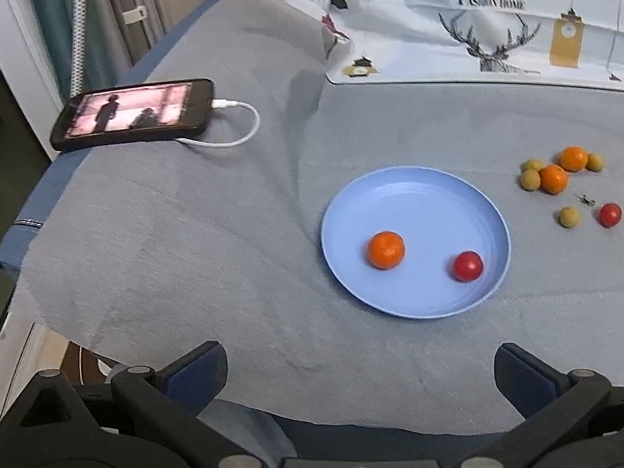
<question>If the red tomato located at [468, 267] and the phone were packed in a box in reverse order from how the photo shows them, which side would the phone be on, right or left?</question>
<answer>Right</answer>
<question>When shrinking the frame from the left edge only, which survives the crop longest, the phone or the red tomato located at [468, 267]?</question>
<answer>The red tomato</answer>
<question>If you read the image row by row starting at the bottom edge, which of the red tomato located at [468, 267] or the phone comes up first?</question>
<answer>The red tomato</answer>
